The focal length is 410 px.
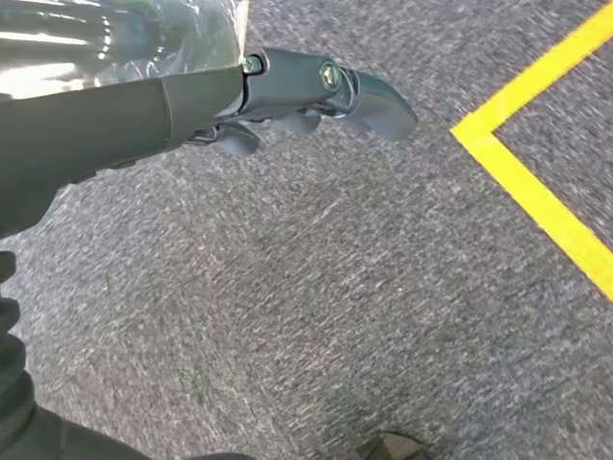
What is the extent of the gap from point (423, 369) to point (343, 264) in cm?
19.6

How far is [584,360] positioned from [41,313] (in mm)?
999

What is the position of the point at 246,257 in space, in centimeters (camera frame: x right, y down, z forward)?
(-10.7, 4.9, 73.8)

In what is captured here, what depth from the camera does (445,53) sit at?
27.54 inches

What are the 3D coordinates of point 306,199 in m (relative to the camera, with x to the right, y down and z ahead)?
(-0.001, -0.053, 0.725)

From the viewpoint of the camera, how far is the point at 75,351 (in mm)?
822

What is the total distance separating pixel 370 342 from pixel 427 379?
0.312ft

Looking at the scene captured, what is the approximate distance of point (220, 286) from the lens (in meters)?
0.74

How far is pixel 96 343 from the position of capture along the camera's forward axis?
2.653 feet

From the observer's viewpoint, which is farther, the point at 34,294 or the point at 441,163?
the point at 34,294

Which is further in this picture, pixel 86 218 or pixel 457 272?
pixel 86 218

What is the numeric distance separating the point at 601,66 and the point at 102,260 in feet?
3.10

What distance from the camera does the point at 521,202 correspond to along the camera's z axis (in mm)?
604

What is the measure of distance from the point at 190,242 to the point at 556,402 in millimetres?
633

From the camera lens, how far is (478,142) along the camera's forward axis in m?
0.65

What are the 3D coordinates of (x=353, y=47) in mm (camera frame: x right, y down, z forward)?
(87, -336, 764)

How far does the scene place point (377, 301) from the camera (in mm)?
640

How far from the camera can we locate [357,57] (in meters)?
0.76

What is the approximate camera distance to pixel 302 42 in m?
0.81

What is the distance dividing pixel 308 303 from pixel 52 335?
58.0cm
